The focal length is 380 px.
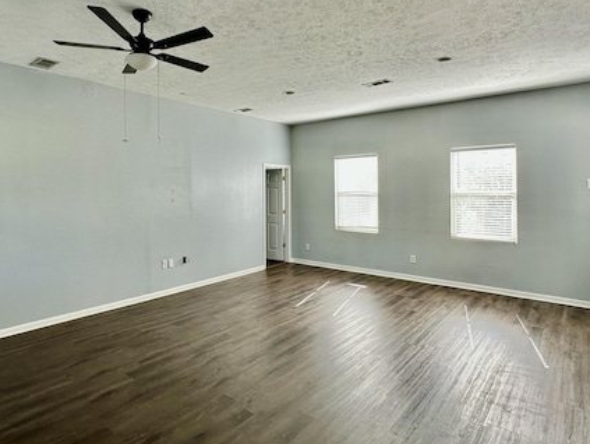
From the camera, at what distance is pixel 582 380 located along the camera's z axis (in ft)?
11.3

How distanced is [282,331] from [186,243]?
92.2 inches

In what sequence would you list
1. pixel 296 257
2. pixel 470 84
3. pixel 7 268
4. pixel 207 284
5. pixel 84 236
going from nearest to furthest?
pixel 7 268 < pixel 84 236 < pixel 470 84 < pixel 207 284 < pixel 296 257

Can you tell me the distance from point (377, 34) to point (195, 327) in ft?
11.5

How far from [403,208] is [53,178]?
5339mm

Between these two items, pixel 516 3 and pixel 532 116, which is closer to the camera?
pixel 516 3

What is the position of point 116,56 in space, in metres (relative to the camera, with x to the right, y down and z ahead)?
(-1.82, -1.68, 3.54)

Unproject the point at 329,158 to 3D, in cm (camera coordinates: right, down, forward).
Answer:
(60, -126, 749)

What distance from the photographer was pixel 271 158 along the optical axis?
748cm

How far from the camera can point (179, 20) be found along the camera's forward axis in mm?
2831

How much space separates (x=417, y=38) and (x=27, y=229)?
442cm

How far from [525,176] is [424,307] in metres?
2.33

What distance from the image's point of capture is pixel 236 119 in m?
6.57

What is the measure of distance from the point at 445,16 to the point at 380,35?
54 centimetres

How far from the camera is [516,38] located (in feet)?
12.0

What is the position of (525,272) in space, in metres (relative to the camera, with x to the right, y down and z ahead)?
(3.12, 0.68, 5.82)

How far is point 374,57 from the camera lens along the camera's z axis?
400cm

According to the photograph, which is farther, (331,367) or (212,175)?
(212,175)

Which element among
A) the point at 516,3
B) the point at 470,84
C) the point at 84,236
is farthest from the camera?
the point at 470,84

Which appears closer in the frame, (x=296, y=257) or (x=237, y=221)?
(x=237, y=221)

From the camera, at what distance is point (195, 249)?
5.91 meters

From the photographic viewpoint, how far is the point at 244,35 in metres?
3.23

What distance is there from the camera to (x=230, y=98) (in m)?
5.44
